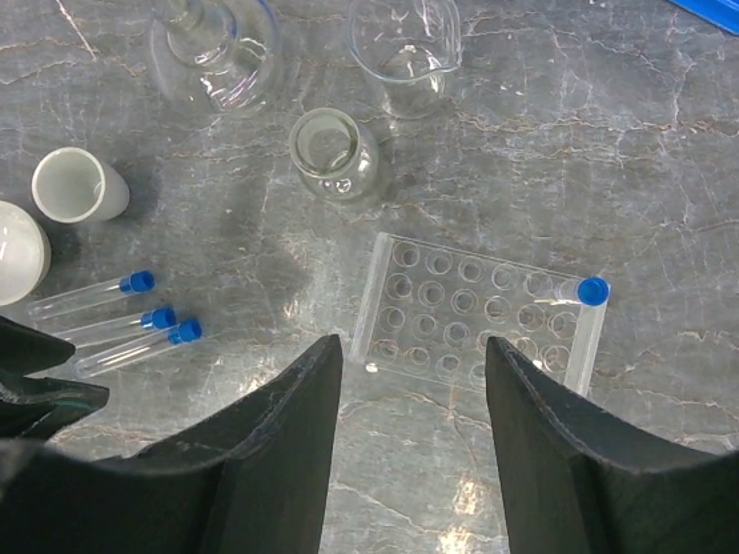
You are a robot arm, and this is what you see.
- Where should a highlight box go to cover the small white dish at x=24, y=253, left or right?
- Left
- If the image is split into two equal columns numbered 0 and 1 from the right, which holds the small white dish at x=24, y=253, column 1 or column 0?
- Column 1
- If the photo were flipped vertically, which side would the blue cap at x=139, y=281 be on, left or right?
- Left
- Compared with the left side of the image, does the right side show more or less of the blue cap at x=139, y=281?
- Less
